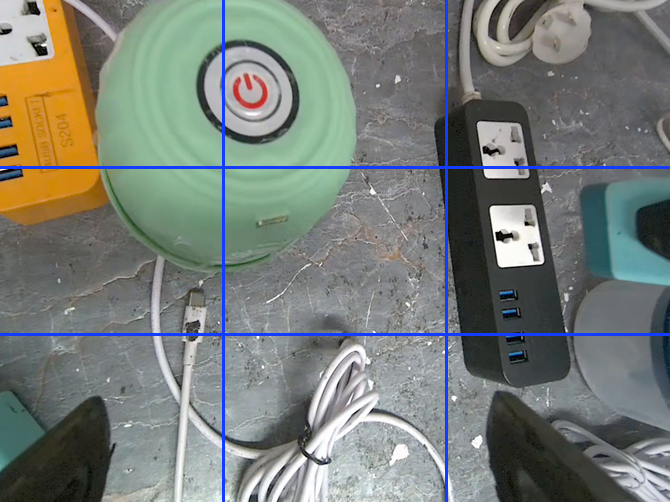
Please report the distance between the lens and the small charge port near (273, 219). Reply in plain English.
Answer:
Around 4.2 inches.
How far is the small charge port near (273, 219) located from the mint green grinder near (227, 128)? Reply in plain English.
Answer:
1.0 inches
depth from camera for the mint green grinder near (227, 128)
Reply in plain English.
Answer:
Somewhere near 3.9 inches.
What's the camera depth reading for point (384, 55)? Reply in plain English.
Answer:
Looks like 10.1 inches.
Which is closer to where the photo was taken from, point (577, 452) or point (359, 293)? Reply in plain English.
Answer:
It looks like point (577, 452) is nearer.
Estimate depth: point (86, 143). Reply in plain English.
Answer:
It's 6.3 inches away.
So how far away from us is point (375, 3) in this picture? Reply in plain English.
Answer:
The depth is 10.1 inches.
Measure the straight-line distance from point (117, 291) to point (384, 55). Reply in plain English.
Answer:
They're about 8.5 inches apart.
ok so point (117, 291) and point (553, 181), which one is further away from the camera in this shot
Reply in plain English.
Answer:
Point (553, 181).
